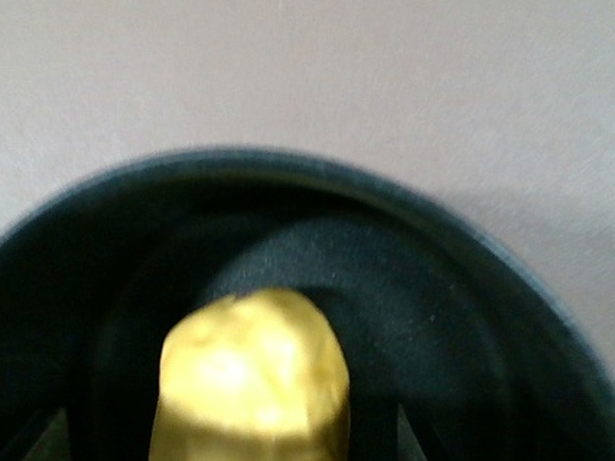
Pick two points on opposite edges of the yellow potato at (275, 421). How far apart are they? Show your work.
Actual span: about 5.7 cm
Edges: (155, 421), (350, 421)
Apparent span = 350 - 155 = 195 px
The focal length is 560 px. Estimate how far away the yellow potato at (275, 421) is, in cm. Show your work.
Depth = focal length * actual span / apparent span = 560 * 5.7 / 195 = 16.4 cm
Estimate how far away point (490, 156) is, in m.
0.19
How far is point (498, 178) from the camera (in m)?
0.19
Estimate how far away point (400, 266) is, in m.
0.18
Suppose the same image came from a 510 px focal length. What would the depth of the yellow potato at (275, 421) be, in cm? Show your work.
Depth = focal length * actual span / apparent span = 510 * 5.7 / 195 = 14.9 cm
